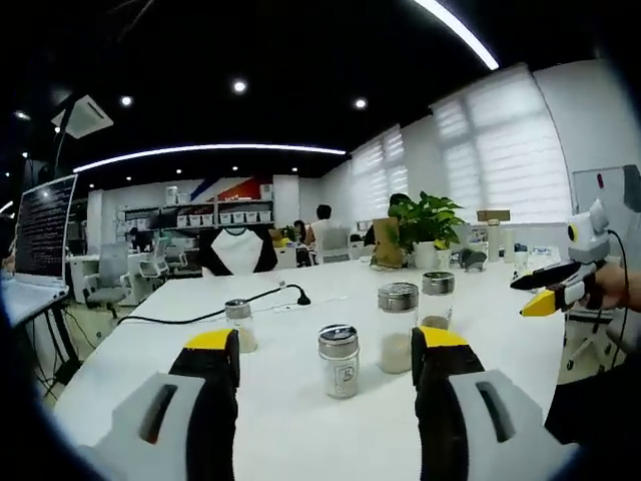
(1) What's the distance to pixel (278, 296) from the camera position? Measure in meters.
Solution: Roughly 0.638 m.
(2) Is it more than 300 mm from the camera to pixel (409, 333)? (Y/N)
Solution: N
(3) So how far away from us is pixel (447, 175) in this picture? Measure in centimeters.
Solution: It's about 232.8 cm away.
